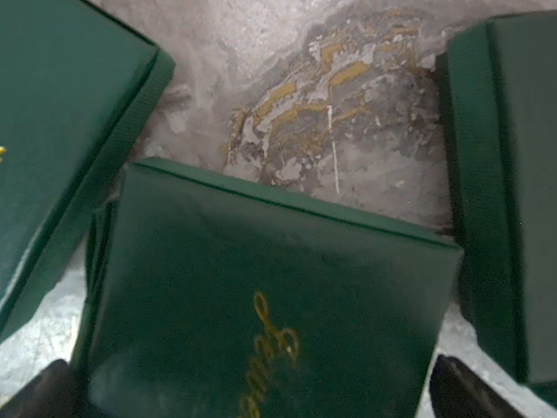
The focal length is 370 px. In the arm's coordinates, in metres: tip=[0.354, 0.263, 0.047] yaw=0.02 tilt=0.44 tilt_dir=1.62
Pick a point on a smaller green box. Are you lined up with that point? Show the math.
Smaller green box: at (266, 301)
Spot straight below the gripper: (261, 380)
Offset right in the image ≈ 0.001 m
Offset up in the image ≈ 0.023 m
Image right, in the arm's axes = (cos(yaw), sin(yaw)) = (cos(0.02), sin(0.02)) = (1.000, 0.020)
Image up, in the arm's axes = (-sin(yaw), cos(yaw)) = (-0.020, 1.000)
Move = offset right * image right + offset up * image up = 0.001 * (1.000, 0.020) + 0.023 * (-0.020, 1.000) = (0.001, 0.023) m
New position = tip + move = (0.354, 0.263) + (0.001, 0.023) = (0.355, 0.286) m
Length of the move = sqrt(0.001^2 + 0.023^2) = 0.023 m
Lined up (within 0.02 m)? 0.023 >= 0.02, so no
